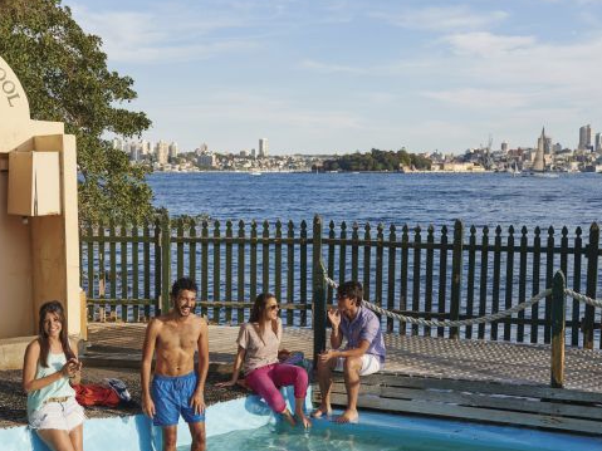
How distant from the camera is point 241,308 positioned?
13.2 m

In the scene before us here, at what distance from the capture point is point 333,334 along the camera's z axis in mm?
9534

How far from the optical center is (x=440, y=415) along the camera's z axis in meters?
9.40

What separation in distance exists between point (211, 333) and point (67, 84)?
7.44m

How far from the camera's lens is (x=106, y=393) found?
28.7 ft

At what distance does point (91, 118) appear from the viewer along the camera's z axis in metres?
17.8

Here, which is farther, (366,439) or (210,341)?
(210,341)

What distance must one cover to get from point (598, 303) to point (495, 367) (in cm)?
148

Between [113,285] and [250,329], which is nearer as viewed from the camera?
[250,329]

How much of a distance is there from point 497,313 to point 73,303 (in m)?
5.19

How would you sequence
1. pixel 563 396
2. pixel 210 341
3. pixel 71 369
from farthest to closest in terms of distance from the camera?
pixel 210 341 > pixel 563 396 > pixel 71 369

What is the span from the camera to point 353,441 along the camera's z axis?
903 cm

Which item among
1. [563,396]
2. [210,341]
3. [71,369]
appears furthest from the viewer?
[210,341]

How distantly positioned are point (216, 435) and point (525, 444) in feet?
10.5

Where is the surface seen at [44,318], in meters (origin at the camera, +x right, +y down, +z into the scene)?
(-2.21, 0.80, 7.46)

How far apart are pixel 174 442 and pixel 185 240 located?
5332 mm

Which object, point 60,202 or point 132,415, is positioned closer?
point 132,415

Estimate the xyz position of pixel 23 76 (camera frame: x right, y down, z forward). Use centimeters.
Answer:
(-505, -272, 1584)

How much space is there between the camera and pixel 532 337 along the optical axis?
1220cm

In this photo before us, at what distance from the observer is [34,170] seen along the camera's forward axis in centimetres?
998

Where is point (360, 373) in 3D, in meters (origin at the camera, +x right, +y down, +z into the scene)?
(0.64, 1.61, 9.39)

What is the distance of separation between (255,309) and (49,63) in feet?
31.9

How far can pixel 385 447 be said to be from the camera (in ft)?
29.1
